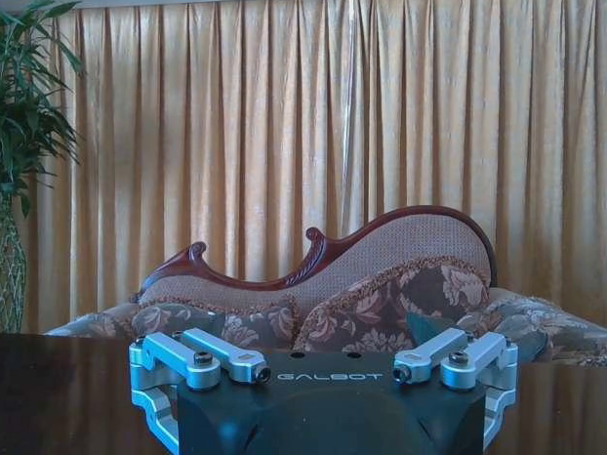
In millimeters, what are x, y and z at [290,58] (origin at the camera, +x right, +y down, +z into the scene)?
(-79, -1018, 2293)

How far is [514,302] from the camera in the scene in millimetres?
1364

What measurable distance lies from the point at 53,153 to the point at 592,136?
302.3 centimetres

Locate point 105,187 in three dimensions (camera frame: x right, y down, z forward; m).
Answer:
(-1.259, -0.252, 2.405)

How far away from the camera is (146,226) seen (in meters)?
2.411

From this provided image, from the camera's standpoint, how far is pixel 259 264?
2313 mm

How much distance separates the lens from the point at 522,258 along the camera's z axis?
220.7 centimetres

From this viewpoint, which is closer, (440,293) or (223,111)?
(440,293)

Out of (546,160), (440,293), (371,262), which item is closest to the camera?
(440,293)

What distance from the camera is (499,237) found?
2.214 metres

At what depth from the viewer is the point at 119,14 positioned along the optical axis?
238.9 centimetres

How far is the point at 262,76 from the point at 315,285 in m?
1.343

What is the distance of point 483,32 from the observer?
220.4cm

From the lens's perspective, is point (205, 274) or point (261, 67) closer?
point (205, 274)

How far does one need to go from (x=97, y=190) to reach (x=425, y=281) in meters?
2.074

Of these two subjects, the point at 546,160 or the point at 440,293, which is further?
the point at 546,160

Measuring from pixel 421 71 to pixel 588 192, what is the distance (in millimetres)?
1174

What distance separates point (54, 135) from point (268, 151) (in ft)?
3.849

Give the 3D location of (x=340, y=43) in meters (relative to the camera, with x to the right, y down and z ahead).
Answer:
(0.216, -1.086, 2.255)

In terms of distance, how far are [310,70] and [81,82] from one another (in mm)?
1472

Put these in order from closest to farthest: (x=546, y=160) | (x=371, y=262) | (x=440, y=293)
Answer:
(x=440, y=293), (x=371, y=262), (x=546, y=160)

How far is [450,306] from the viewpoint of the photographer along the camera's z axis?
1.397 meters

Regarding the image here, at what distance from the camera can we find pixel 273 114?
90.90 inches
